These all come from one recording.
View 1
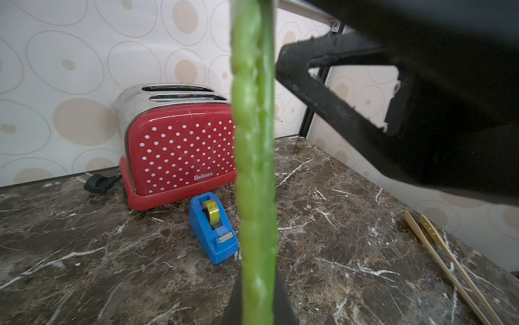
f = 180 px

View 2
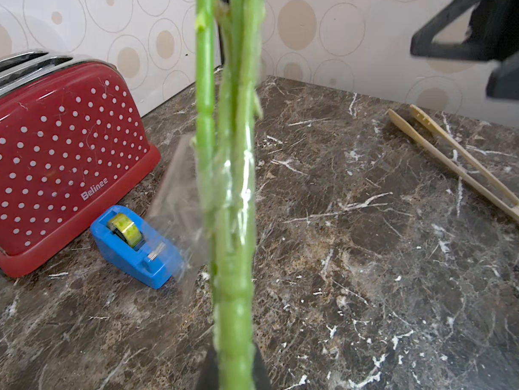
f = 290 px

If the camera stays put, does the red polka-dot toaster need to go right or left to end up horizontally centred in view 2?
right
